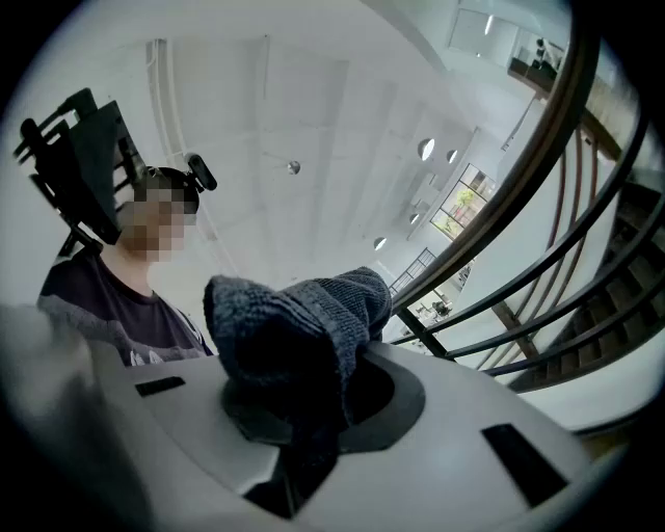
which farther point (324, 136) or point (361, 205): Point (361, 205)
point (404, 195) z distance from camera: 516 centimetres
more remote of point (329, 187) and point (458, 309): Point (329, 187)
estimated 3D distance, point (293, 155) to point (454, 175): 651 centimetres
